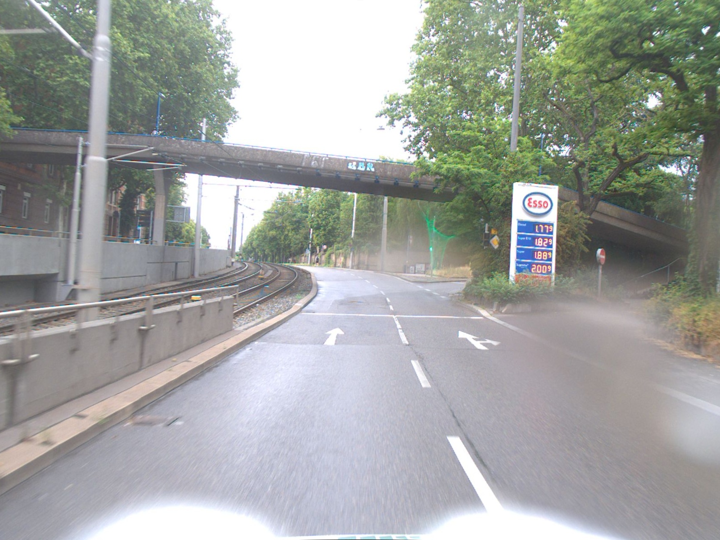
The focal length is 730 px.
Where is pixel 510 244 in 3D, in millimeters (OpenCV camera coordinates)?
(6125, -984, 29454)

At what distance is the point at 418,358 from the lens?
505 inches

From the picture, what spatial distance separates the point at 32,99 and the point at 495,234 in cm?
3221

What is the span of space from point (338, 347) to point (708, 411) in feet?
24.4

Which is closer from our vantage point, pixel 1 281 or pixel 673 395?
pixel 673 395

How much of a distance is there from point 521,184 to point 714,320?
49.9 feet

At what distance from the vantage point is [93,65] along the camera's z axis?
8.53 metres

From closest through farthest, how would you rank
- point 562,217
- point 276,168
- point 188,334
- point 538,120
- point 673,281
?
point 188,334, point 673,281, point 562,217, point 276,168, point 538,120

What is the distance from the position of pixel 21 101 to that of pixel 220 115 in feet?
61.1

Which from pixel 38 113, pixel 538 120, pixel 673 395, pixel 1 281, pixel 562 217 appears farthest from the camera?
pixel 38 113

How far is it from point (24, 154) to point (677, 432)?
3797cm

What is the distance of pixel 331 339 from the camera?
16135 millimetres

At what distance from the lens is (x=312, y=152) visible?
3767cm

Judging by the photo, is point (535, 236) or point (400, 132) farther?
point (400, 132)

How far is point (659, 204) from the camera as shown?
41153mm

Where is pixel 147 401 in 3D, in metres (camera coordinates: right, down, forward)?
(-2.29, 1.35, 7.85)

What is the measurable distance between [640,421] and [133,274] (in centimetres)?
2960

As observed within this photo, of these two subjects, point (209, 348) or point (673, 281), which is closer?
point (209, 348)

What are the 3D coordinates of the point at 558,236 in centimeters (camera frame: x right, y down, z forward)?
(834, -132, 3053)

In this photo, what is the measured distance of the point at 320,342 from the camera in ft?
50.9

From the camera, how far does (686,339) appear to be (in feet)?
49.2

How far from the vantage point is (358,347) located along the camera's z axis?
14.6 meters

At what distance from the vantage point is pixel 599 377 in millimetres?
11170
